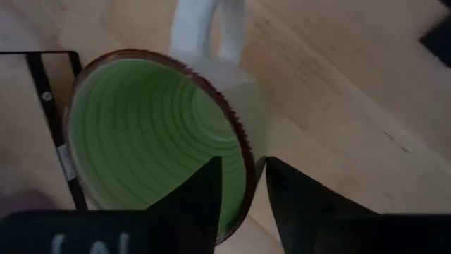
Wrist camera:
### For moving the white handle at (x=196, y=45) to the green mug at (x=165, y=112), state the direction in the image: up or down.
down

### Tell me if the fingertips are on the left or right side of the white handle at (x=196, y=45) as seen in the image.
right

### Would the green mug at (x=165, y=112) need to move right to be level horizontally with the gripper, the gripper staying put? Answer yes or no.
yes

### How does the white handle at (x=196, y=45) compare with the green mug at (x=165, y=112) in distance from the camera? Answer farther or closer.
closer

